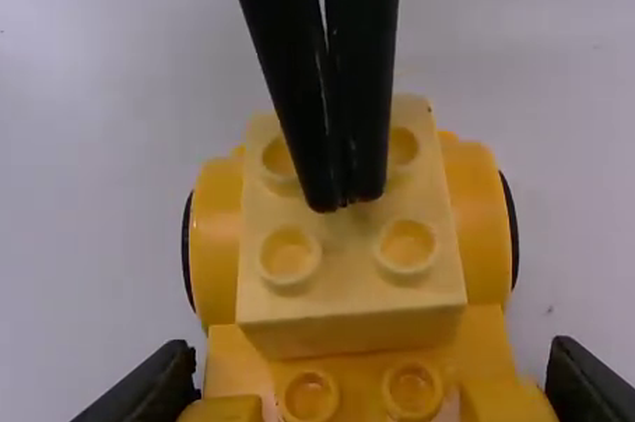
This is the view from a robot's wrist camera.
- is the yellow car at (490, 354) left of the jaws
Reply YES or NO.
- NO
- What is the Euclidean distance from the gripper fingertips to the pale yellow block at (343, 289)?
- approx. 2.8cm
